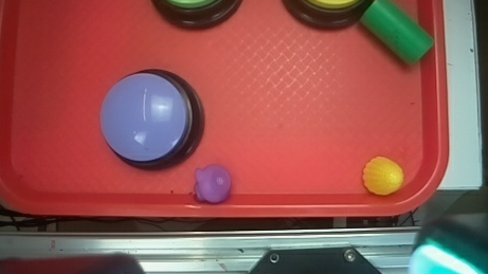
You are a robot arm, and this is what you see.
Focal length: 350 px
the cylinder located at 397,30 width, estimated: 3.0 cm
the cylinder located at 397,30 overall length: 6.0 cm
